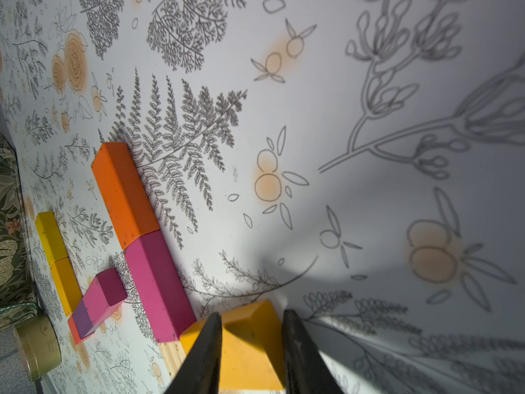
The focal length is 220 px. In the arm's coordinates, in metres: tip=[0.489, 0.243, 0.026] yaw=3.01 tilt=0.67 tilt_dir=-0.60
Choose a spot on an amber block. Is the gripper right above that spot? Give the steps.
Amber block: at (249, 351)
Where the gripper would land: (251, 324)
Offset right in the image ≈ 0.000 m
Offset up in the image ≈ -0.011 m
Image right, in the arm's axes = (cos(yaw), sin(yaw)) = (cos(3.01), sin(3.01)) = (-0.991, 0.131)
Image up, in the arm's axes = (-sin(yaw), cos(yaw)) = (-0.131, -0.991)
Move = offset right × image right + offset up × image up = 0.000 × (-0.991, 0.131) + (-0.011) × (-0.131, -0.991) = (0.001, 0.011) m
New position = tip + move = (0.489, 0.243) + (0.001, 0.011) = (0.490, 0.254) m
Distance to move = √(0.001² + 0.011²) = 0.011 m
Lined up (within 0.02 m)? 0.011 < 0.02, so yes
